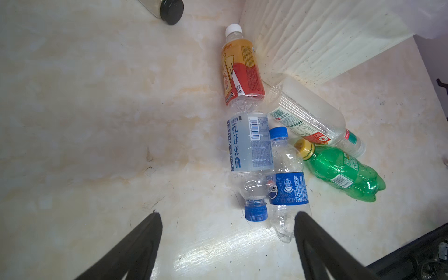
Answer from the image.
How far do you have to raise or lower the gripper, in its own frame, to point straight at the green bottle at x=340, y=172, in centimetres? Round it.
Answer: Down 7 cm.
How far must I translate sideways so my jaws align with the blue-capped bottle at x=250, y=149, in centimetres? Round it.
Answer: Right 3 cm.
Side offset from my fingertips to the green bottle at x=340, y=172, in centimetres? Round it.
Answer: Right 18 cm.
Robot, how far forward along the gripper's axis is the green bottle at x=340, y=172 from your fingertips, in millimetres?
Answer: 132 mm.
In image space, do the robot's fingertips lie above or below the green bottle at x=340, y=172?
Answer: Below.
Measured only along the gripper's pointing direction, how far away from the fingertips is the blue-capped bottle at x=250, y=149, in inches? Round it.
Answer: 5 in.
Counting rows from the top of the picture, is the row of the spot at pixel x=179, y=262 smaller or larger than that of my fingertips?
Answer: Larger.
